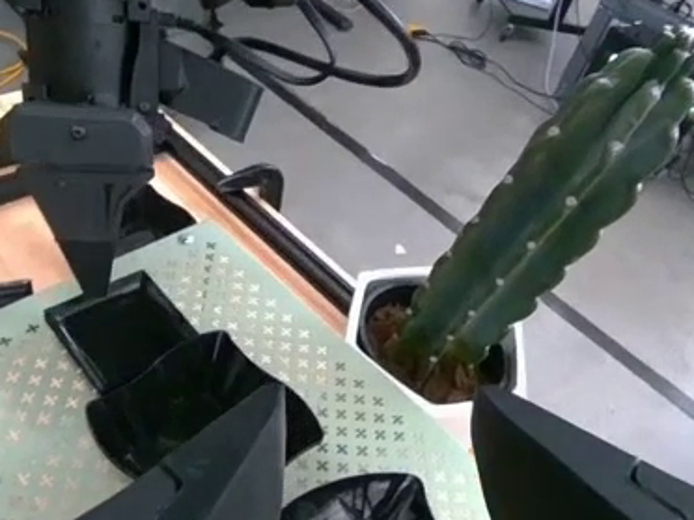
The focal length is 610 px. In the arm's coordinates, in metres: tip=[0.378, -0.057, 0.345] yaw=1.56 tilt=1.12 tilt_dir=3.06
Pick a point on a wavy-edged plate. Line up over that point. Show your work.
Wavy-edged plate: pixel (206, 396)
Spot straight below the gripper: below the picture
Gap right in the picture: about -0.051 m
Gap up in the picture: about 0.124 m
Picture right, in the arm's axes = (cos(yaw), sin(yaw)) = (cos(1.56), sin(1.56)) = (0.011, 1.000)
Picture up, in the arm's axes = (-sin(yaw), cos(yaw)) = (-1.000, 0.011)
Move = gap right * picture right + gap up * picture up = -0.051 * (0.011, 1.000) + 0.124 * (-1.000, 0.011) = (-0.125, -0.050) m
Target = tip + move = (0.378, -0.057) + (-0.125, -0.050) = (0.253, -0.107) m
Length of the move = sqrt((-0.125)^2 + (-0.050)^2) = 0.135 m
Lined up to begin with (within 0.02 m)? 0.135 >= 0.02, so no
